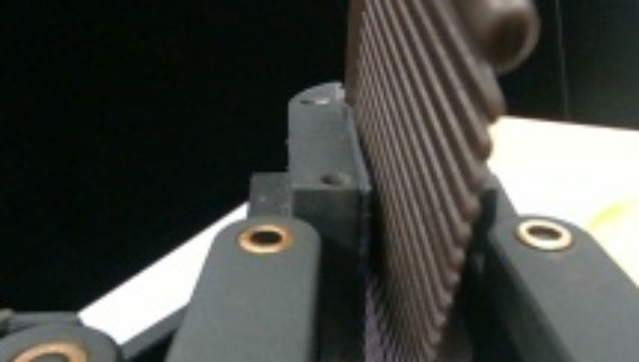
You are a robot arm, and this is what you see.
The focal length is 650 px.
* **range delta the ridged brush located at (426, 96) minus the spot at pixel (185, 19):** -1.16 m
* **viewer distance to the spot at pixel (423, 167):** 0.07 m
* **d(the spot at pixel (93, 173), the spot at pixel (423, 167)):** 1.22 m
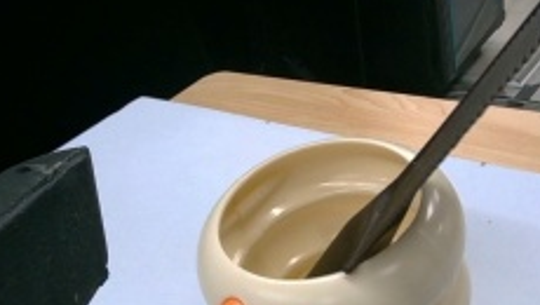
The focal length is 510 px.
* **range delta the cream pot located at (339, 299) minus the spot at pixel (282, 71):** -1.40 m
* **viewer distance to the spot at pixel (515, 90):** 1.64 m
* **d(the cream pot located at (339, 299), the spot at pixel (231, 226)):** 0.07 m
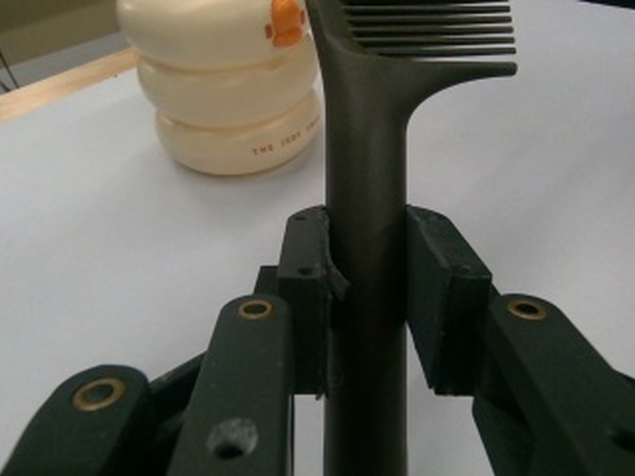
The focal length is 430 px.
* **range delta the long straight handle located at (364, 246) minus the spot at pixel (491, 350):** 0.02 m
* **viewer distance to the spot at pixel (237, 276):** 0.21 m
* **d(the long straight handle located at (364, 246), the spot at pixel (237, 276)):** 0.13 m
